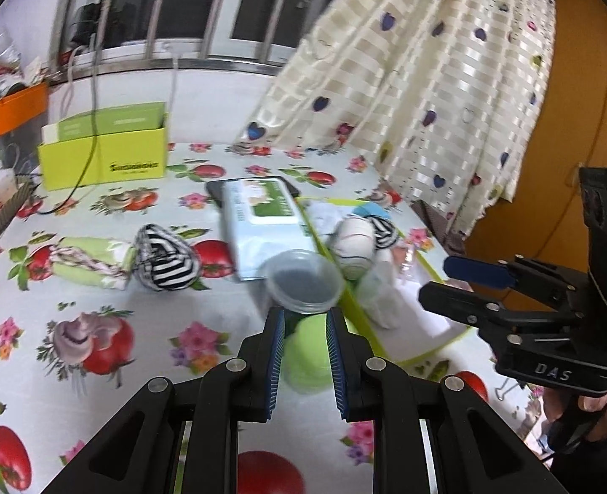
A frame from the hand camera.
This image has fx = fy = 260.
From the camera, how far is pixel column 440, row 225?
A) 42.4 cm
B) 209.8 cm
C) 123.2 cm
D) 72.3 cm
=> D
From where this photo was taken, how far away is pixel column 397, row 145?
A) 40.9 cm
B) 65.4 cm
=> B
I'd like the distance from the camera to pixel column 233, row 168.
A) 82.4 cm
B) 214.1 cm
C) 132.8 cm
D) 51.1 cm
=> D
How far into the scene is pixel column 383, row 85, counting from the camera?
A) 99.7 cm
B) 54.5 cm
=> B
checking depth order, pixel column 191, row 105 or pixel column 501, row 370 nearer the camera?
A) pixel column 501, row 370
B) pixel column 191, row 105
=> A
